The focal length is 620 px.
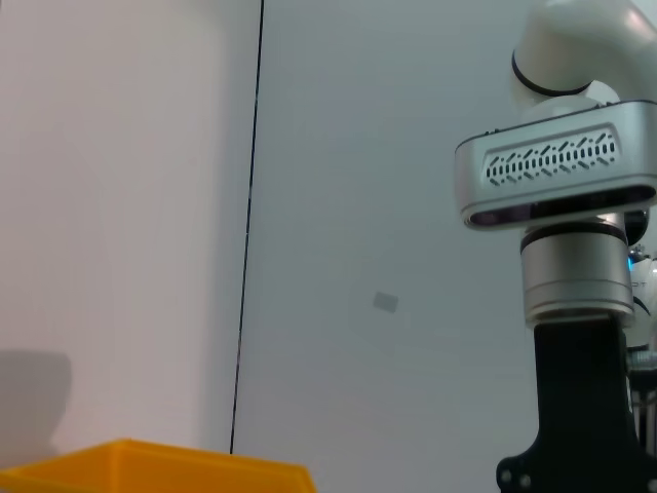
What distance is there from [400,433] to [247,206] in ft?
1.179

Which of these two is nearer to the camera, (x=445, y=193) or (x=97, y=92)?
(x=97, y=92)

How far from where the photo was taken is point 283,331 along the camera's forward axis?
0.829 meters

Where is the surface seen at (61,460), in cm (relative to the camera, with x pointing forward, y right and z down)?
(50.1, -20.6, 16.8)

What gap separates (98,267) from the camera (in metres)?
0.611

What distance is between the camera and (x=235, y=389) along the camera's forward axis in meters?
0.841

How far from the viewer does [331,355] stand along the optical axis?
803 millimetres

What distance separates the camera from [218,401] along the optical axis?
2.640ft

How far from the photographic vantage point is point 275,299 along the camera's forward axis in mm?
838

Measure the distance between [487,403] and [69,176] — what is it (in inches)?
20.27

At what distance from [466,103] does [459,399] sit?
1.189 ft

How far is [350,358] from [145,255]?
0.948 ft

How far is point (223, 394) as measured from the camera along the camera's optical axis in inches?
32.16

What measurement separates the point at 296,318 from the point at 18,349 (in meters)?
0.368

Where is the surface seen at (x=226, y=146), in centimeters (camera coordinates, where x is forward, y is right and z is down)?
(81.3, -12.4, -13.4)

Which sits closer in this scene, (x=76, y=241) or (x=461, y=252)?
(x=76, y=241)

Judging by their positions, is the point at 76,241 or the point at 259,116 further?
the point at 259,116

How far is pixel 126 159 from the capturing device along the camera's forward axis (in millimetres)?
645

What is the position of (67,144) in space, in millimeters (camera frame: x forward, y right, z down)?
(574, -231, -96)

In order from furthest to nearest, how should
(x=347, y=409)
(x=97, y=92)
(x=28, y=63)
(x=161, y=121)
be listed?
(x=347, y=409), (x=161, y=121), (x=97, y=92), (x=28, y=63)

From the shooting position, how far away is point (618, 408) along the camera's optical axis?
324 mm

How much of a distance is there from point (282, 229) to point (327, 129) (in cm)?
14.7

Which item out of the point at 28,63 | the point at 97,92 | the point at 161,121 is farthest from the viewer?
the point at 161,121
